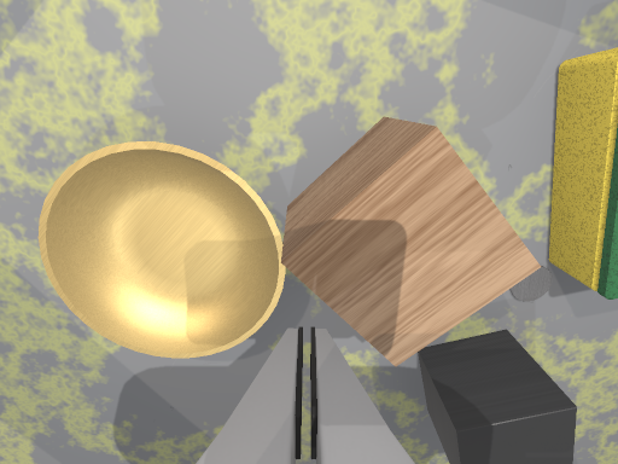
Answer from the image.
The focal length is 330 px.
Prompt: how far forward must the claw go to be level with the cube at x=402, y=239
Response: I'd say 1.9 centimetres.

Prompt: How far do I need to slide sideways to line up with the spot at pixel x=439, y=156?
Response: Close to 3.9 centimetres to the right.

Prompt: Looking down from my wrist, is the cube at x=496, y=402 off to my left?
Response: no

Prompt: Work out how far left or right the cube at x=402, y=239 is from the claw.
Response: That's 3.1 centimetres to the right.

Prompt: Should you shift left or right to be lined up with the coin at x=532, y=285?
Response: Going by the photo, right.

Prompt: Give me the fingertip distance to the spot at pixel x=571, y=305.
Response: Roughly 18.2 centimetres.

